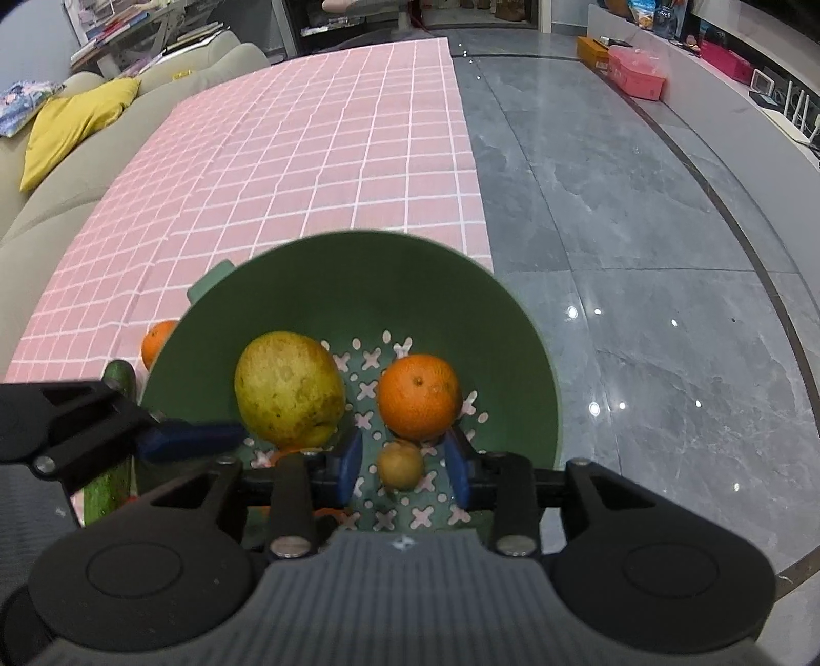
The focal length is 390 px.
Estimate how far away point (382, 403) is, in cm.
20.7
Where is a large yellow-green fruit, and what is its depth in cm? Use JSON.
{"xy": [288, 387], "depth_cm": 18.3}
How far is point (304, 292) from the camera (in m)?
0.219
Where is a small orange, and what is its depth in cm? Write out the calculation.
Location: (419, 394)
Edges: (409, 355), (428, 438)
Size in pixels = sqrt((428 - 409)**2 + (438 - 355)**2) = 85 px
Physical size ~ 4.5 cm
Depth = focal length * physical size / size in pixels = 390 * 4.5 / 85 = 20.6 cm
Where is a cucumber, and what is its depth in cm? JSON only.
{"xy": [106, 493], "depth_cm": 19.2}
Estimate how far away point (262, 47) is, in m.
1.910
